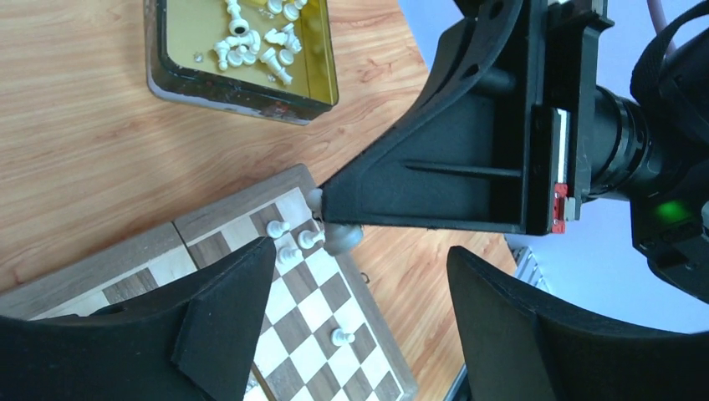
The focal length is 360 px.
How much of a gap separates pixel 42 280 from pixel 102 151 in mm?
105

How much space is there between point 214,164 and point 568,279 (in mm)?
710

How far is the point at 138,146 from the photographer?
0.957ft

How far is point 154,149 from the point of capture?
0.984ft

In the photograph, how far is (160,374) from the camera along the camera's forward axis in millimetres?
67

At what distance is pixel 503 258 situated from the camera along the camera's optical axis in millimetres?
660

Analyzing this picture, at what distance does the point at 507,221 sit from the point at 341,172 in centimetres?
7.0

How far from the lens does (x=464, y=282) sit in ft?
0.401

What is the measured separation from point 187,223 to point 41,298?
96 mm

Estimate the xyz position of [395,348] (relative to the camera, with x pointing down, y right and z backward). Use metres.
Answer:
(0.161, 0.038, -0.400)

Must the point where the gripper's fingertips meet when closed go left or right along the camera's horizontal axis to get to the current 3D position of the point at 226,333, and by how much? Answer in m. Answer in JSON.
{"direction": "left", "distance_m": 0.036}

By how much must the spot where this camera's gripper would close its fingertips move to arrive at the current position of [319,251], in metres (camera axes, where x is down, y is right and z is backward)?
(0.028, -0.040, -0.211)

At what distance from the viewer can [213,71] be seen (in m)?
0.349

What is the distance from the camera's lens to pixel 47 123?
0.255 meters

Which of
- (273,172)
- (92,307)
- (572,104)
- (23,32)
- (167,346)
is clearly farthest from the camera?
(273,172)

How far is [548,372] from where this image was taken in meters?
0.067

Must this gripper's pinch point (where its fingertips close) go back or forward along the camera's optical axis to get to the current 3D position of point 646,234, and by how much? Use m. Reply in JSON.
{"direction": "forward", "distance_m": 0.051}

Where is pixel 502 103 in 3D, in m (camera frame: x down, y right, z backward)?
(-0.042, 0.060, -0.151)

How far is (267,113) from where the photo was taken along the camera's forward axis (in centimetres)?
36.6

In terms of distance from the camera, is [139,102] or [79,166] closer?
[79,166]

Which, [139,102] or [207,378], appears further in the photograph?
[139,102]

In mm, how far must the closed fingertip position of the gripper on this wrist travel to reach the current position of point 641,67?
174

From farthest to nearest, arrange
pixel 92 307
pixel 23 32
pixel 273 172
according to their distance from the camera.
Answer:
pixel 273 172 > pixel 23 32 > pixel 92 307

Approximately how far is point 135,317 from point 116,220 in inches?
9.87

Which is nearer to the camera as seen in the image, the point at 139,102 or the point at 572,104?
the point at 572,104

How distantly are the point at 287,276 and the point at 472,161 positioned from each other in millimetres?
229

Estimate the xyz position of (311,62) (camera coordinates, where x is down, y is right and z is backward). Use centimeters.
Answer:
(-16.9, -5.9, -42.7)
